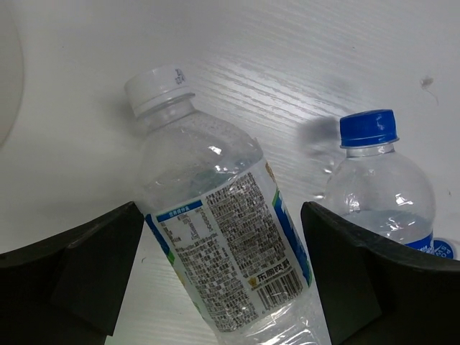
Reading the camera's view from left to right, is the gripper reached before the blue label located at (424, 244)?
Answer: Yes.
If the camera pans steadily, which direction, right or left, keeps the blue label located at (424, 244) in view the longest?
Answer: Right.
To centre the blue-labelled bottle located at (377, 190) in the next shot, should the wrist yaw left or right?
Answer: Right.
